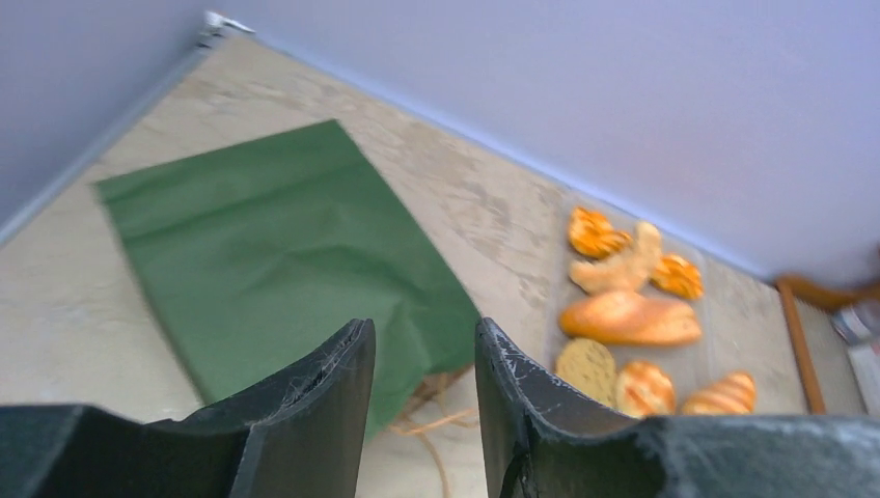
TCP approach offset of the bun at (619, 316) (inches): 8
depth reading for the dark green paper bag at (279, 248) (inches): 14
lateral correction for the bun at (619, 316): right
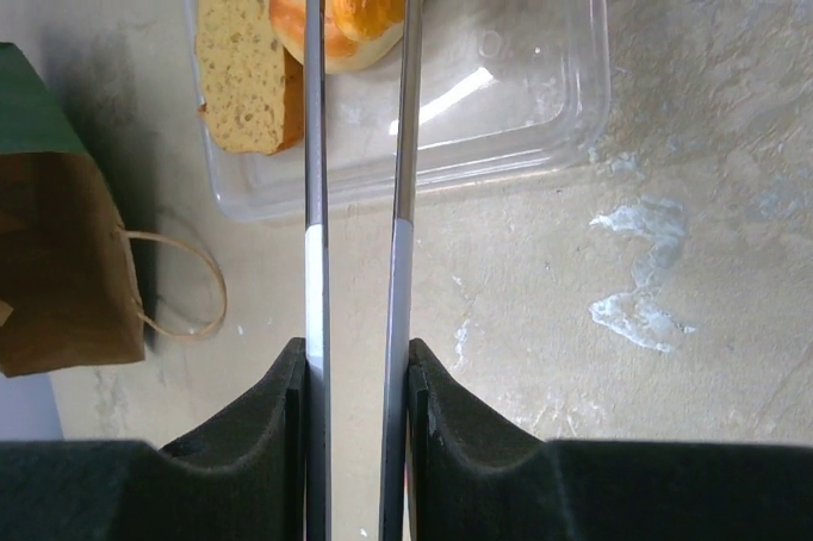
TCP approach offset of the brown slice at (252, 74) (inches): 7
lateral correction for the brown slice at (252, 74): left
